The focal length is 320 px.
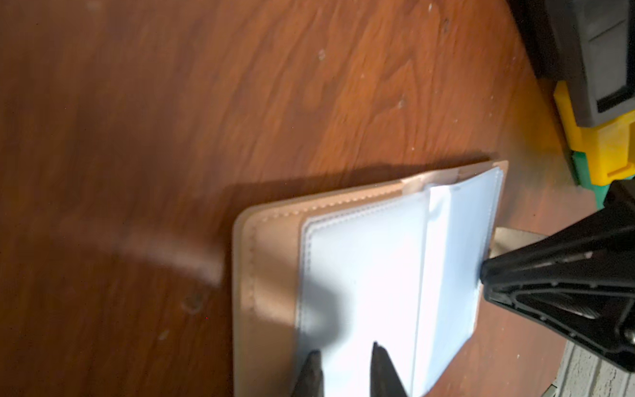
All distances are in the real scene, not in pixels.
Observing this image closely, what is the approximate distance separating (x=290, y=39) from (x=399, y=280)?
0.300 feet

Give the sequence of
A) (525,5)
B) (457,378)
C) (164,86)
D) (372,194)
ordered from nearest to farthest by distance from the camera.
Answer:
1. (164,86)
2. (372,194)
3. (525,5)
4. (457,378)

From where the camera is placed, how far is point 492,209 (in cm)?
18.0

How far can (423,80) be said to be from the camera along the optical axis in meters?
0.11

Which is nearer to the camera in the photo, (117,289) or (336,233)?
(117,289)

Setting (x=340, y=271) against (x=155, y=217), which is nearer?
(x=155, y=217)

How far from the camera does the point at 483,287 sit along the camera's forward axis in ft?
0.60

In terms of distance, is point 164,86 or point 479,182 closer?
point 164,86

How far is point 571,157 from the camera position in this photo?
305 mm

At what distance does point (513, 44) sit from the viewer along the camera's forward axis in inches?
6.17

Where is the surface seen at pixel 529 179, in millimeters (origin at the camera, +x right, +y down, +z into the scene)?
(157, -13, 224)

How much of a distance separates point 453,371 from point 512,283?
74 millimetres

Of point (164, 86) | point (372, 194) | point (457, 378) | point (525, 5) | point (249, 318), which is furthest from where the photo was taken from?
point (457, 378)

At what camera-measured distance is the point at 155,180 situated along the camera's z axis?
6.5 centimetres

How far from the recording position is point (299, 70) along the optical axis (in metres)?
0.08

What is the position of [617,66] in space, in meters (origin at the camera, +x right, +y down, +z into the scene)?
(0.150, -0.062, 0.143)

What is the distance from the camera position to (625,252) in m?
0.14

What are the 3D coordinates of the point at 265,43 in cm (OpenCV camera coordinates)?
(-1.1, -3.3, 7.2)

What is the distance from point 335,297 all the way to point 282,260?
0.03m

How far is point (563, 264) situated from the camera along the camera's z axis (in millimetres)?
150

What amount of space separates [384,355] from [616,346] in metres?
0.14

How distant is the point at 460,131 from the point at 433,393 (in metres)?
0.14

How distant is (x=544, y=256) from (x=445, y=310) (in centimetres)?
5.7
